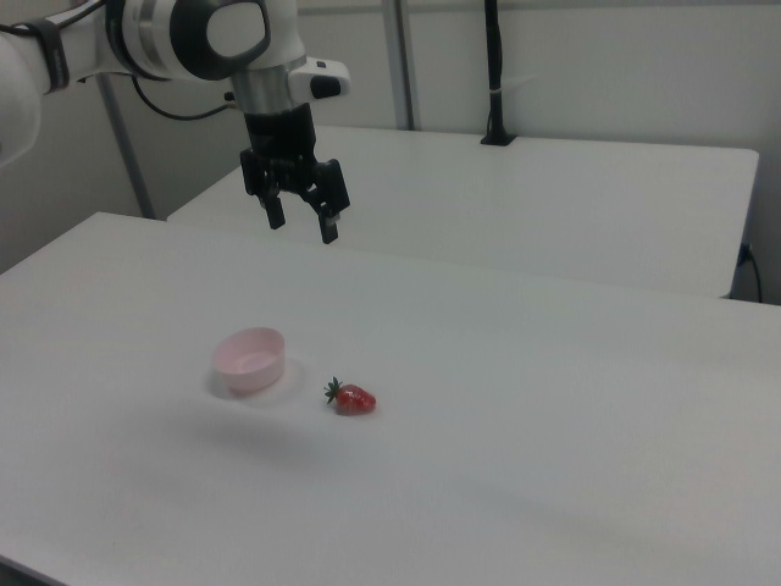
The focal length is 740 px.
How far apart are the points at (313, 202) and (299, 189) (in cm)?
2.1
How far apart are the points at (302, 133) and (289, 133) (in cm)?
1.6
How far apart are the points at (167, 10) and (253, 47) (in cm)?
8.6
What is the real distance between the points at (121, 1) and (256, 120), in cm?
17.8
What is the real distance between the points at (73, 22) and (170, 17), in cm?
10.9
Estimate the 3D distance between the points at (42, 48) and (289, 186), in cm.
29.9
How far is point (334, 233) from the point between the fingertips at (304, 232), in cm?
5.6
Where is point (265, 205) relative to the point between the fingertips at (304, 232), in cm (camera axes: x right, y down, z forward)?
-4.9, -3.4, 0.3
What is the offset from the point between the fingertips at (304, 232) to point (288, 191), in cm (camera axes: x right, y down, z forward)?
-1.4, -4.6, -4.1
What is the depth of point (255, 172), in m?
0.919
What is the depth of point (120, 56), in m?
0.741
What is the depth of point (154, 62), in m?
0.716
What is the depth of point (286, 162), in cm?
86.3
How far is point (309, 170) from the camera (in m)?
0.849
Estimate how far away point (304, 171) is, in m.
0.850
